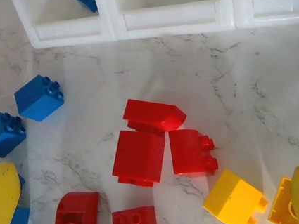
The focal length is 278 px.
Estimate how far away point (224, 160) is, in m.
0.229
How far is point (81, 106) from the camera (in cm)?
31.1
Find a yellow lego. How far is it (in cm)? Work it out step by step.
Pixel: (234, 200)
Endpoints: (212, 187), (254, 214)
Span in pixels = √((254 − 212)² + (214 − 187)²) = 50 px
Real span ≈ 3.6 cm
Distance = focal length × real span / span in pixels = 278 × 3.6 / 50 = 20.0 cm
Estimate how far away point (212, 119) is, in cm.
24.7
